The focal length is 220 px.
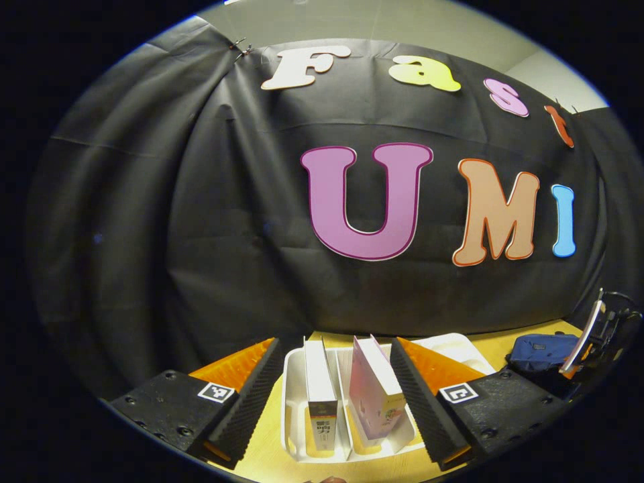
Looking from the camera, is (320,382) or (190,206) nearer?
(320,382)

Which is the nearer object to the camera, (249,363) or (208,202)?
(249,363)

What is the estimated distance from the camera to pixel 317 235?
0.538 metres

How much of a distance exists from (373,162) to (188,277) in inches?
24.01

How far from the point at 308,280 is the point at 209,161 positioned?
472mm

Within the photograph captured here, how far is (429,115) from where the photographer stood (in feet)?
1.381

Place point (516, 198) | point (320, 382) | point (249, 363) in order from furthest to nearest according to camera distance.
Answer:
point (516, 198), point (320, 382), point (249, 363)

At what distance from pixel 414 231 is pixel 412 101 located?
411 mm

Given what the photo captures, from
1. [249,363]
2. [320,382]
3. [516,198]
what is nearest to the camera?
[249,363]

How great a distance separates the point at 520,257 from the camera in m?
0.431

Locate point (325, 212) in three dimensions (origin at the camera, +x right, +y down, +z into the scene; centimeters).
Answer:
(0.8, -8.0, 51.6)

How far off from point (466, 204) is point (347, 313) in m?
0.472

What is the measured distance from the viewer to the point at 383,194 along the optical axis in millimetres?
478

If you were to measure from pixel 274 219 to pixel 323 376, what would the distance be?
1.473ft

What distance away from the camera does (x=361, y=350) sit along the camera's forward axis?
24.8 centimetres

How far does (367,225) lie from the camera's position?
49.9 cm

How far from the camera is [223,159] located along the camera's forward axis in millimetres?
516

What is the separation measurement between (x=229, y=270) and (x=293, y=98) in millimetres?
580

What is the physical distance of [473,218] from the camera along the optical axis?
0.427 metres

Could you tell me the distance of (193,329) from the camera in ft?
1.819

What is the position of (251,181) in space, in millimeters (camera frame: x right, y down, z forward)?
(-191, -183, 539)

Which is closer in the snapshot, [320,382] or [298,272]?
[320,382]

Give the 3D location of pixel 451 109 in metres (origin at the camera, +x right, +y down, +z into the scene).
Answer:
(0.343, -0.421, 0.405)
